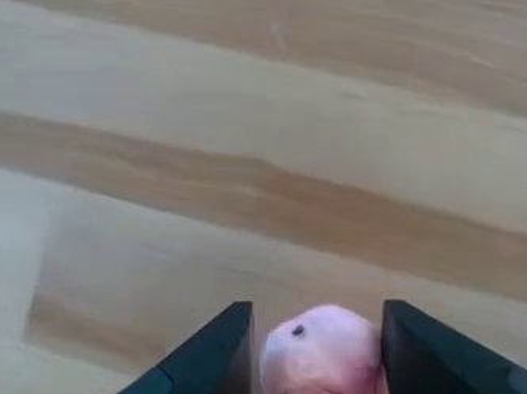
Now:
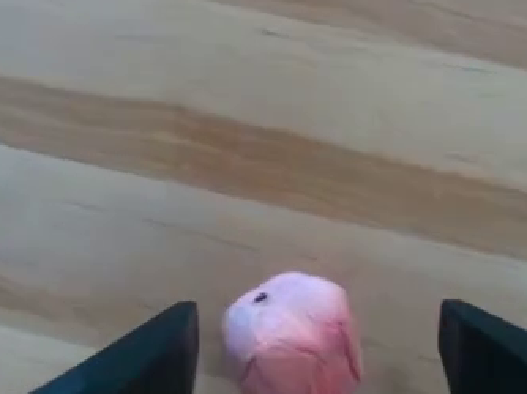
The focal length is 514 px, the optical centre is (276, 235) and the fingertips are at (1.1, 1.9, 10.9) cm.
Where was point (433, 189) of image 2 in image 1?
[501, 247]
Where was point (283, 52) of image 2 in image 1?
[361, 114]
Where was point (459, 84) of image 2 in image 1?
out of view
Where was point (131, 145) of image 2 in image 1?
[212, 196]
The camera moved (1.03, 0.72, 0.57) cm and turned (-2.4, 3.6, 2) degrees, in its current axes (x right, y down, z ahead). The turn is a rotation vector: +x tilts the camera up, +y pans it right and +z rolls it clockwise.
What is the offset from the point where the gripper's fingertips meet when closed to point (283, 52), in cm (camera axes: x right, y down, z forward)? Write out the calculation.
Same point in image 1: (361, 114)
Lens distortion: small
With the camera's turn undone = (361, 114) rotated by (2.4, -3.6, -2) degrees = (324, 90)
Shift in x = 324 - 283 = 41 px
Pixels from centre = 324 - 276 = 48 px
Depth = (focal length · move right - pixels from centre · move ahead) / shift = (514 · 1.03 - 48 · 0.57) / 41 = (529.42 - 27.36) / 41 = 502.06 / 41 = 12.2 cm
Right of the camera = (x - centre x) · depth / focal length = (283 - 276) · 12.2 / 514 = 0.2 cm
Down from the camera = (y - centre y) · depth / focal length = (52 - 235) · 12.2 / 514 = -4.3 cm
From the fingertips = (right, down, depth) - fingertips = (0.2, -4.3, 12.2) - (1.1, 1.9, 10.9) = (-0.9, -6.2, 1.3) cm
Between the fingers? no
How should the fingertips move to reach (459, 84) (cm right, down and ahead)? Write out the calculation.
Same point in image 1: out of view, so can't triangulate
Depth ≈ 12.1 cm
Right of the camera = (x - centre x) · depth / focal length = (459 - 276) · 12.1 / 514 = 4.3 cm
Down from the camera = (y - centre y) · depth / focal length = (84 - 235) · 12.1 / 514 = -3.6 cm
From the fingertips = (right, down, depth) - fingertips = (4.3, -3.6, 12.1) - (1.1, 1.9, 10.9) = (3.2, -5.5, 1.2) cm
Between the fingers? no
